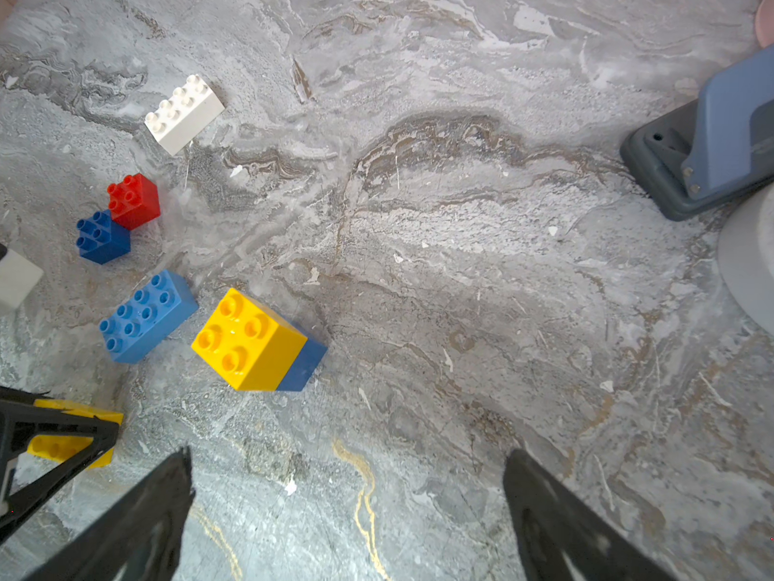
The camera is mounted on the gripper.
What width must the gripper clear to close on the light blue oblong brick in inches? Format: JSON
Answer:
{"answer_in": 1.4}
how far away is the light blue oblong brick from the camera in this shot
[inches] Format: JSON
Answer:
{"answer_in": 9.2}
